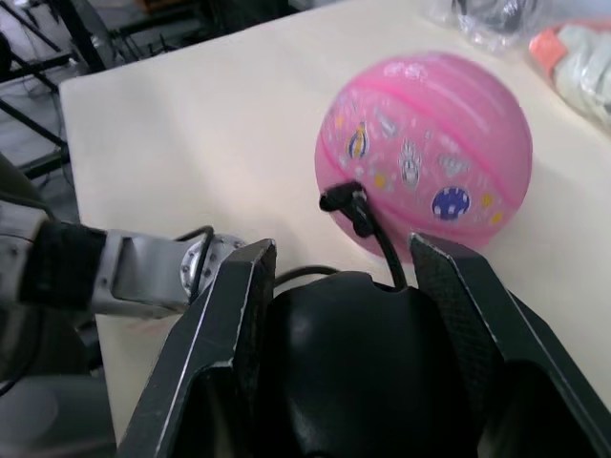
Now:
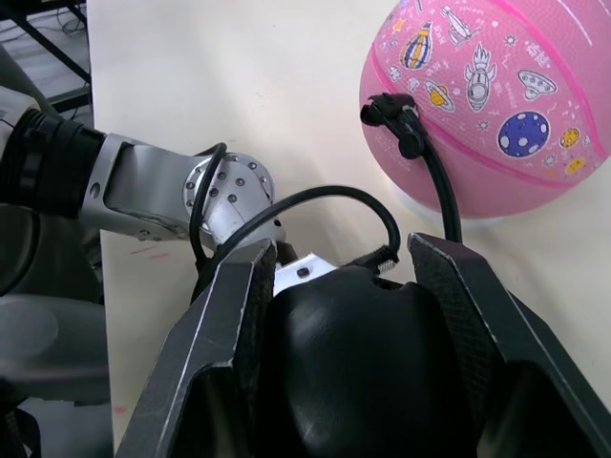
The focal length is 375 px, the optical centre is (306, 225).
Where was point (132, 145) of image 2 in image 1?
[130, 238]
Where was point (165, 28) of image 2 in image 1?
[138, 107]
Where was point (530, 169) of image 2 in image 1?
[461, 227]
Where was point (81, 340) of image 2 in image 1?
[81, 415]
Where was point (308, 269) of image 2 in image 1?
hidden
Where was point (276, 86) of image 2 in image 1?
[245, 155]
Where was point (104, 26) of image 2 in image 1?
[80, 110]
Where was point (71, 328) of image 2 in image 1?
[70, 405]
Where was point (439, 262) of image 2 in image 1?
on the gripper
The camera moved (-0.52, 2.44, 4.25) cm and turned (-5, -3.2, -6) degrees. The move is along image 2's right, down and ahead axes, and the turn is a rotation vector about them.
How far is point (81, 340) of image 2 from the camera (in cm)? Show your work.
Match in image 1: (81, 415)
Lens distortion: small
Without the rotation = (81, 415) rotated by (5, 3.2, 6) degrees = (100, 349)
Disparity in x = 100 − 81 = 19 px
Pixels from centre = 100 − 306 = -206 px
Depth = (focal length × move right − pixels from centre × move ahead) / disparity = (375 × (-0.52) − (-206) × 4.25) / 19 = (-195 − (-875.5)) / 19 = 680.5 / 19 = 35.8 cm
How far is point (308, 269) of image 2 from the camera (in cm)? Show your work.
Match in image 1: hidden, so can't triangulate
Depth ≈ 19.0 cm
